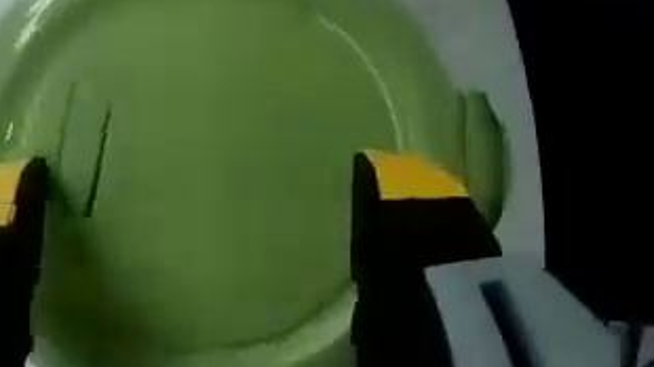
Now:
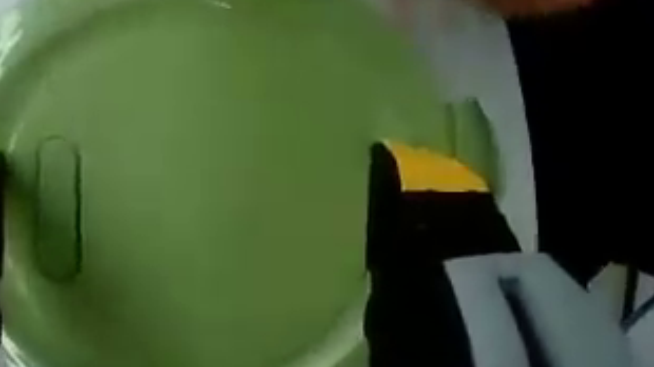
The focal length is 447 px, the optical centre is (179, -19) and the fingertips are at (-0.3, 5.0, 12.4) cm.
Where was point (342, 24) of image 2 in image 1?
[359, 7]
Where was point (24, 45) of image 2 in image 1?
[59, 4]
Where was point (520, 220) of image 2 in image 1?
[523, 213]
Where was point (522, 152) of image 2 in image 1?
[528, 146]
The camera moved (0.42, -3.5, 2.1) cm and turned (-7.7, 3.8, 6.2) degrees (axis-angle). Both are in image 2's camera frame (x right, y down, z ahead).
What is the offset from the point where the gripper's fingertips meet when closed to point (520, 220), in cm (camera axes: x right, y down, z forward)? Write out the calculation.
In image 1: (523, 213)
Lens distortion: too large to triangulate
Depth ≈ 16.2 cm
Right of the camera ≈ 18.5 cm
Down from the camera ≈ 13.0 cm
Offset = (right, down, depth) - fingertips = (18.5, 13.0, 16.2) - (-0.3, 5.0, 12.4) = (18.8, 8.0, 3.8) cm
Would the fingertips close on that exact spot? no
